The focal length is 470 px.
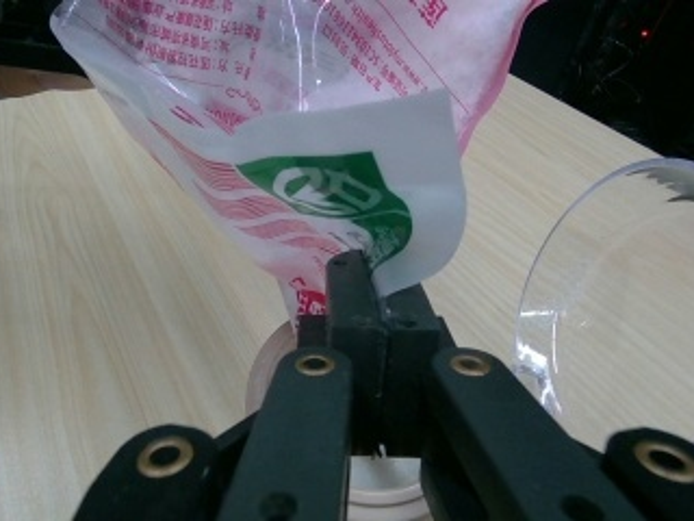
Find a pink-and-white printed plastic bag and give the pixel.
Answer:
(300, 131)

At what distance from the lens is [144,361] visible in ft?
0.849

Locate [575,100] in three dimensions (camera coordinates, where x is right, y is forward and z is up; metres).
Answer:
(0.856, 1.802, 0.599)

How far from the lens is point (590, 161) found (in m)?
0.460

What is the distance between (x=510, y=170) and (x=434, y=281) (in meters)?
0.170

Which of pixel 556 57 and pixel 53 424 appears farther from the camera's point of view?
pixel 556 57

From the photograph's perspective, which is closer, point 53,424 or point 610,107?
point 53,424

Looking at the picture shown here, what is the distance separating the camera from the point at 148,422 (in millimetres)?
235

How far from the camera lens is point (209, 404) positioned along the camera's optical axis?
9.67 inches

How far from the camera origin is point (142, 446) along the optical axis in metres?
0.060

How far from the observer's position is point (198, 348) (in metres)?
0.269

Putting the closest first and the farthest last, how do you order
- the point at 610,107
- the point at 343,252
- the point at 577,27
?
the point at 343,252 → the point at 577,27 → the point at 610,107

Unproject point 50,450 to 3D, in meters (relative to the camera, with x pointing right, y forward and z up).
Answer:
(-0.143, 0.219, -0.092)

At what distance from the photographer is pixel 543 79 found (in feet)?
5.036

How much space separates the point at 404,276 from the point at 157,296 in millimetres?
232

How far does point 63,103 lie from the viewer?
43.9 centimetres

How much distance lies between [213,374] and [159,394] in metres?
0.030

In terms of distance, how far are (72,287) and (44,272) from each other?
25mm
